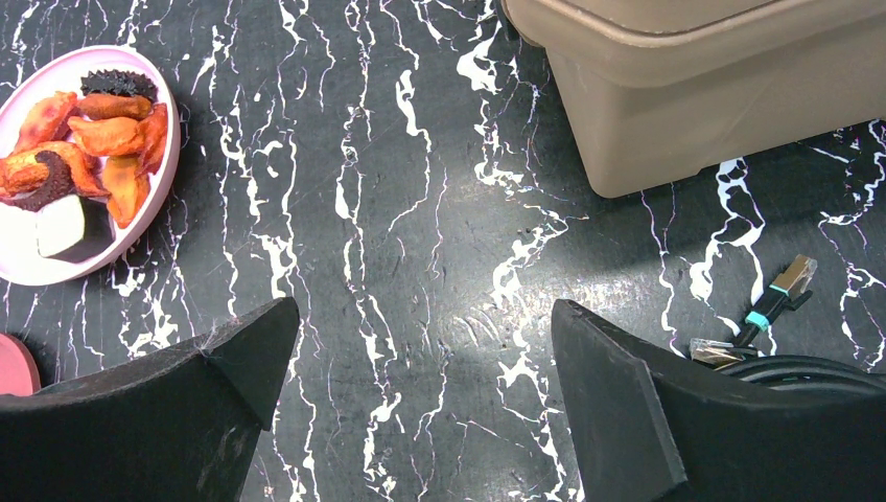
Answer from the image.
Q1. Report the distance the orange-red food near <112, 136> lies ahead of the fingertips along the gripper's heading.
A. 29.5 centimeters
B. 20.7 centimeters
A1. B

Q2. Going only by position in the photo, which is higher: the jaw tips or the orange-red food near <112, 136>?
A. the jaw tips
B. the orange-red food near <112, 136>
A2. B

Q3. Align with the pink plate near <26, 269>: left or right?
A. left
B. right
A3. A

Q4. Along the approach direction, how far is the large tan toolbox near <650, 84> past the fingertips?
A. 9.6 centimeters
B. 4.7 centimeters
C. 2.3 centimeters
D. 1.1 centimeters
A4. C

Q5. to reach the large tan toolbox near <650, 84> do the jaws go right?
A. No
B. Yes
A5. B

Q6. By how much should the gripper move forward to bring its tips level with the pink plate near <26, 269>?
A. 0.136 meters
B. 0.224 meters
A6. A

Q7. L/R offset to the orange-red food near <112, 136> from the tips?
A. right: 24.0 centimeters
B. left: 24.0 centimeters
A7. B

